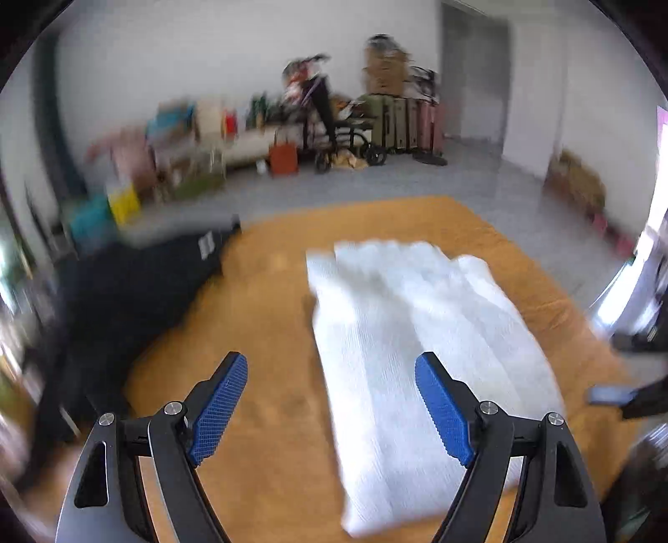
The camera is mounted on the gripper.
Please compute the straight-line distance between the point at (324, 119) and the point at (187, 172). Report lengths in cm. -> 119.4 cm
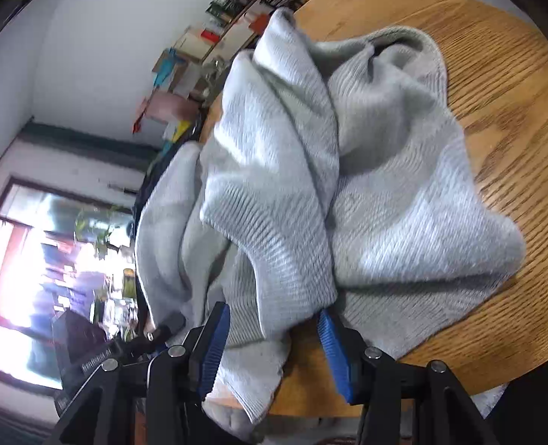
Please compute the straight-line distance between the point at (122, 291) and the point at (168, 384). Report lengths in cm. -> 91.9 cm
